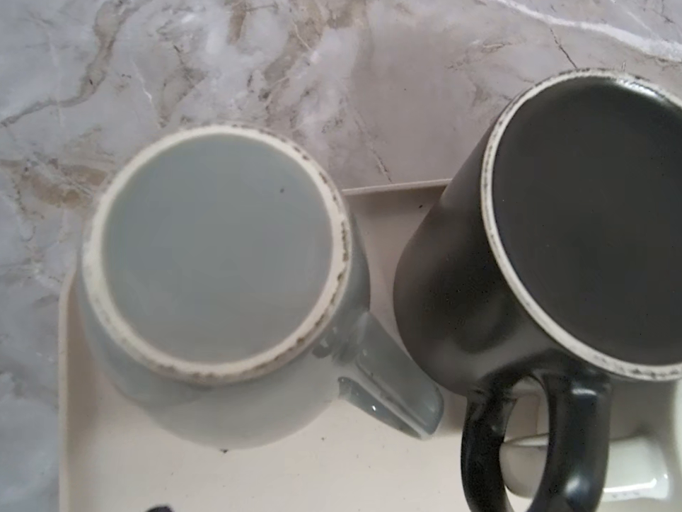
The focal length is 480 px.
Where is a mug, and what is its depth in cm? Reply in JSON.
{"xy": [231, 328], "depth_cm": 9.5}
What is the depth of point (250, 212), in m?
0.101
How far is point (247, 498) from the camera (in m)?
0.173
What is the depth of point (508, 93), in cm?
24.7
